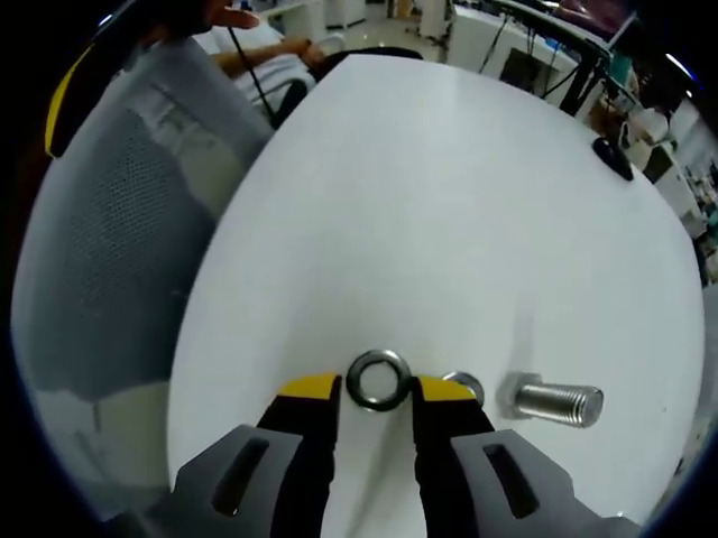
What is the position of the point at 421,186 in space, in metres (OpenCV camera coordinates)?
(0.039, -0.063, 0.162)

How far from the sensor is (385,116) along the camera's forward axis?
0.193m

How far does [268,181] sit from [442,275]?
14.8cm

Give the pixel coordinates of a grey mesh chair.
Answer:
(125, 224)

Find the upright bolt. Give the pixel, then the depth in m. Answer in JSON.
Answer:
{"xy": [550, 401], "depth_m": 0.074}

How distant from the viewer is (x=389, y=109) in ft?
0.647

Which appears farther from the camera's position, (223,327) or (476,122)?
(476,122)

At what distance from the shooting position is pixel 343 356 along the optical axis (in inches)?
4.96

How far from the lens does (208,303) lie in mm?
137

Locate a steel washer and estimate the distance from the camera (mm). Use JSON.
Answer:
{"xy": [378, 380], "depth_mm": 121}

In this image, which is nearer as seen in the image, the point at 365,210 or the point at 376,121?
the point at 365,210

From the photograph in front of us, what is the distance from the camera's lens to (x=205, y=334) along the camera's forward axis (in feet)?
0.428

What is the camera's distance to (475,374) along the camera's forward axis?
0.393ft

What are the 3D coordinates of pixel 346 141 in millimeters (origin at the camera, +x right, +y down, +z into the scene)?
(-18, -113, 180)

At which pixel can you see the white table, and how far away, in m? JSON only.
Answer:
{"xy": [449, 202], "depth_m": 0.158}

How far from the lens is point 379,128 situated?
186 mm

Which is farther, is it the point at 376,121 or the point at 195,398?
the point at 376,121

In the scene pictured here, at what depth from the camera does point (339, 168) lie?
0.556 feet

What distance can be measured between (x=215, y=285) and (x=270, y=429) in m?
0.117

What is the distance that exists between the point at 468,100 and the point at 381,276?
246mm

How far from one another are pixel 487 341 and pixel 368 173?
14.2cm
